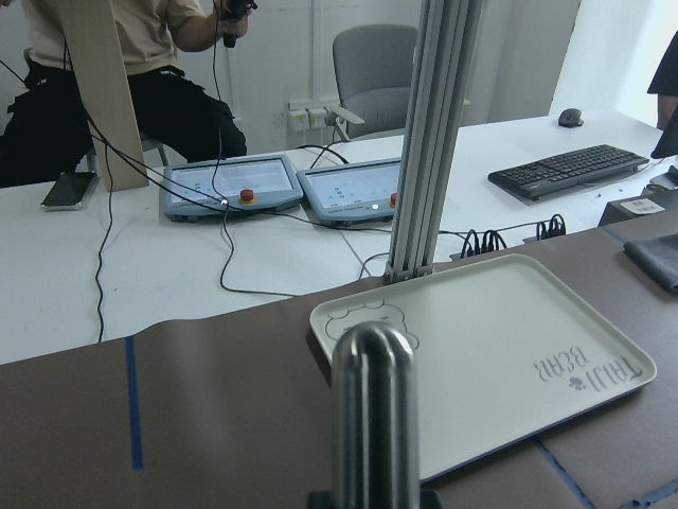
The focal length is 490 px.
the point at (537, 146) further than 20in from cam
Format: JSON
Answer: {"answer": true}
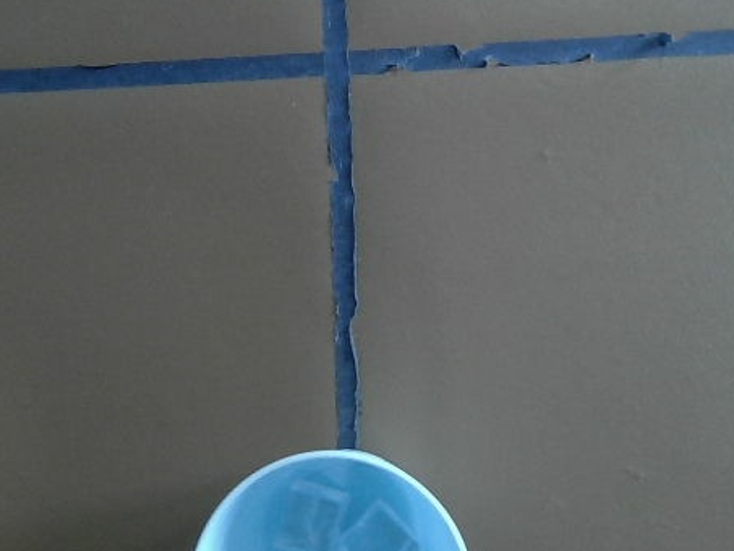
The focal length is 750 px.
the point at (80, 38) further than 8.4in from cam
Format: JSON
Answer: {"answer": true}
